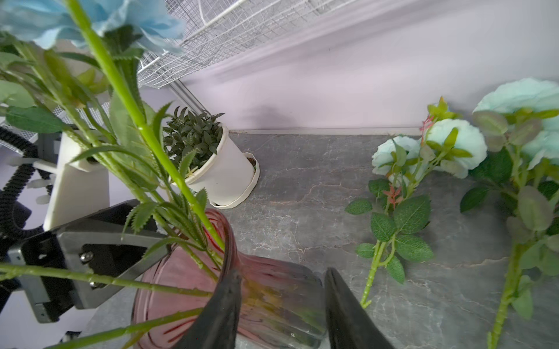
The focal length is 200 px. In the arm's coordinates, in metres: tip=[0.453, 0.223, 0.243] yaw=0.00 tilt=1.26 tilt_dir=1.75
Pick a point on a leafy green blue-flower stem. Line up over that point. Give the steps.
Leafy green blue-flower stem: pixel (78, 15)
Going straight down, the gripper lands at: (372, 334)
Gap right in the image ≈ -0.021 m
Gap up in the image ≈ 0.057 m
Image right, in the arm's axes = (cos(yaw), sin(yaw)) = (cos(0.00), sin(0.00)) = (1.000, 0.000)
Image up, in the arm's axes = (-sin(yaw), cos(yaw)) = (0.000, 1.000)
Move = gap right × image right + gap up × image up = -0.021 × (1.000, 0.000) + 0.057 × (0.000, 1.000) = (-0.021, 0.057) m
Goal = tip + move = (0.453, 0.223) + (-0.021, 0.057) = (0.432, 0.280) m
Length of the move = √((-0.021)² + 0.057²) = 0.061 m
Lined up already (within 0.02 m)? 0.061 ≥ 0.02, so no
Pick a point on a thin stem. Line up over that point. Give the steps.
Thin stem: pixel (111, 333)
Going straight down, the gripper lands at: (372, 334)
Gap right in the image ≈ -0.136 m
Gap up in the image ≈ -0.014 m
Image right, in the arm's axes = (cos(yaw), sin(yaw)) = (cos(0.00), sin(0.00)) = (1.000, 0.000)
Image up, in the arm's axes = (-sin(yaw), cos(yaw)) = (0.000, 1.000)
Move = gap right × image right + gap up × image up = -0.136 × (1.000, 0.000) + (-0.014) × (0.000, 1.000) = (-0.136, -0.014) m
Goal = tip + move = (0.453, 0.223) + (-0.136, -0.014) = (0.317, 0.209) m
Length of the move = √((-0.136)² + (-0.014)²) = 0.137 m
Lined up already (within 0.02 m)? 0.137 ≥ 0.02, so no
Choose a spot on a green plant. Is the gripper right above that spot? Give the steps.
Green plant: pixel (193, 131)
Going straight down, the gripper lands at: (372, 334)
Gap right in the image ≈ -0.230 m
Gap up in the image ≈ 0.303 m
Image right, in the arm's axes = (cos(yaw), sin(yaw)) = (cos(0.00), sin(0.00)) = (1.000, 0.000)
Image up, in the arm's axes = (-sin(yaw), cos(yaw)) = (0.000, 1.000)
Move = gap right × image right + gap up × image up = -0.230 × (1.000, 0.000) + 0.303 × (0.000, 1.000) = (-0.230, 0.303) m
Goal = tip + move = (0.453, 0.223) + (-0.230, 0.303) = (0.223, 0.526) m
Length of the move = √((-0.230)² + 0.303²) = 0.380 m
Lined up (within 0.02 m)? 0.380 ≥ 0.02, so no
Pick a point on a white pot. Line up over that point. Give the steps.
White pot: pixel (228, 176)
Going straight down, the gripper lands at: (372, 334)
Gap right in the image ≈ -0.215 m
Gap up in the image ≈ 0.262 m
Image right, in the arm's axes = (cos(yaw), sin(yaw)) = (cos(0.00), sin(0.00)) = (1.000, 0.000)
Image up, in the arm's axes = (-sin(yaw), cos(yaw)) = (0.000, 1.000)
Move = gap right × image right + gap up × image up = -0.215 × (1.000, 0.000) + 0.262 × (0.000, 1.000) = (-0.215, 0.262) m
Goal = tip + move = (0.453, 0.223) + (-0.215, 0.262) = (0.238, 0.485) m
Length of the move = √((-0.215)² + 0.262²) = 0.339 m
Lined up already (within 0.02 m)? 0.339 ≥ 0.02, so no
